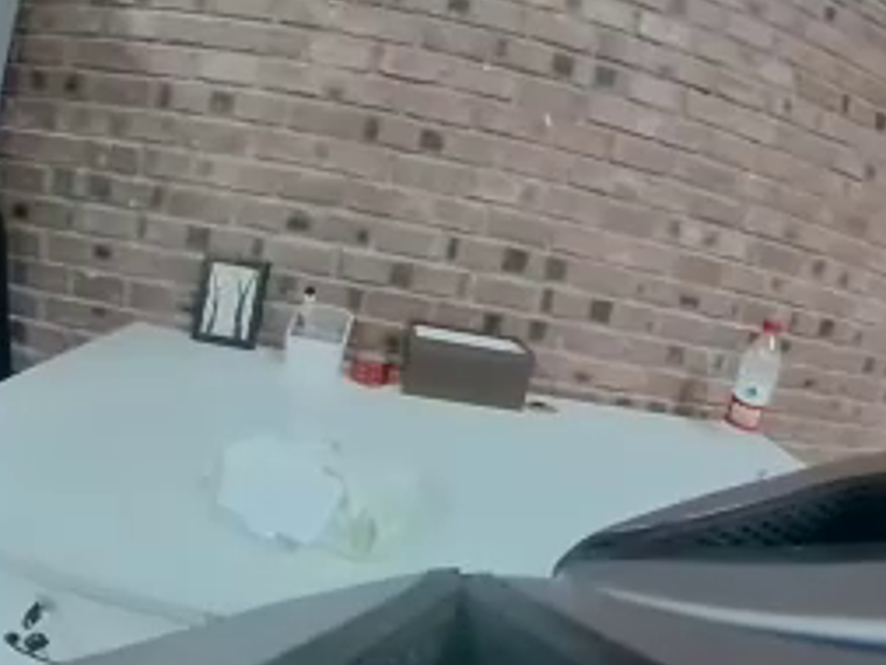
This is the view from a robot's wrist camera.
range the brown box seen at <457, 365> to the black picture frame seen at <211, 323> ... 16.5 in
